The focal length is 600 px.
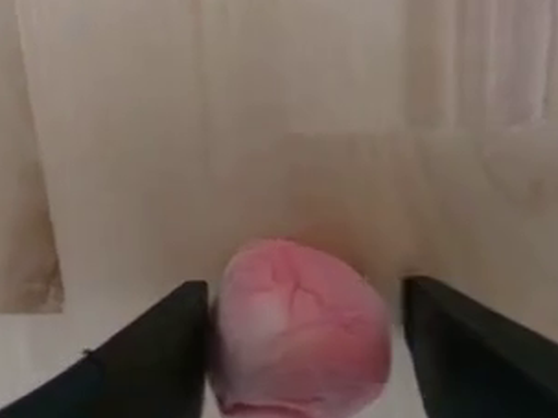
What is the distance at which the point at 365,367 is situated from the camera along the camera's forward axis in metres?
0.083

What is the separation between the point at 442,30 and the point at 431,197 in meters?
0.024

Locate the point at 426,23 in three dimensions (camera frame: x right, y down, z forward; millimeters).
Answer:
(20, -26, 84)

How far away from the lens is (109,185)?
0.310 feet

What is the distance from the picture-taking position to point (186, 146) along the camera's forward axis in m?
0.092

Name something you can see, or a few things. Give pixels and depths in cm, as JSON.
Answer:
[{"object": "pink berry", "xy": [301, 336], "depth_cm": 8.1}]

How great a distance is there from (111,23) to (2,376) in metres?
0.060

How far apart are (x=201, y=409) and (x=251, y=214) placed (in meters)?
0.033

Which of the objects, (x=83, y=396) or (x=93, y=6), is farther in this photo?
(x=93, y=6)

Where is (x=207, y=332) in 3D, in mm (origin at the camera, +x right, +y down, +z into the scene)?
(-11, 19, 92)

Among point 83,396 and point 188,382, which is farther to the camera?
point 188,382

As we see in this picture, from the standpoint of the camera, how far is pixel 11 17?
0.088 metres

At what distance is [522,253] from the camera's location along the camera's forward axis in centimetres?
9.1

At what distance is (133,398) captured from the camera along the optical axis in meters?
0.063

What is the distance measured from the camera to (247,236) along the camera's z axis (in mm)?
90

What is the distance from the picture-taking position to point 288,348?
80 mm

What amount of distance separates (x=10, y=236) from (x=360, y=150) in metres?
0.055
